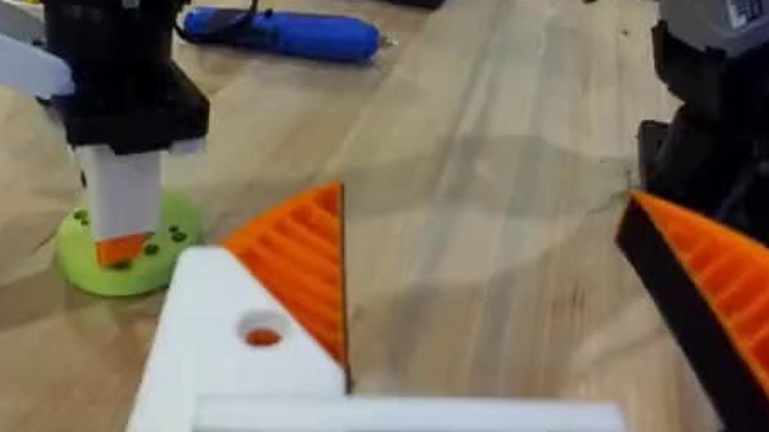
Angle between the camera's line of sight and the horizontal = 39 degrees
